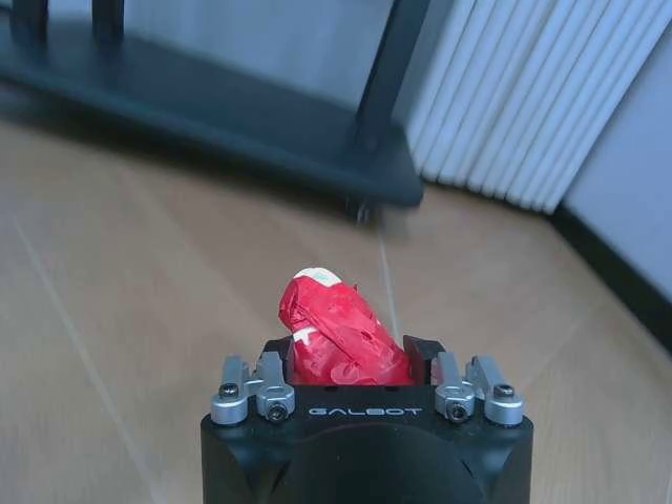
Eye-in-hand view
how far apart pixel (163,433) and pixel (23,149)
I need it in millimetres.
It's about 430 mm.
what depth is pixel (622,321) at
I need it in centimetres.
The camera is 63.9 cm from pixel (622,321).
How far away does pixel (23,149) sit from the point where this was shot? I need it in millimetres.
The depth is 504 mm.
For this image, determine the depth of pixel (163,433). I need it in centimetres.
Depth: 27.9 cm.
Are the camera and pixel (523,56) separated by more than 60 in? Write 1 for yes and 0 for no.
0
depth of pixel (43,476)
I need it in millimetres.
Pixel (43,476) sits about 237 mm away.
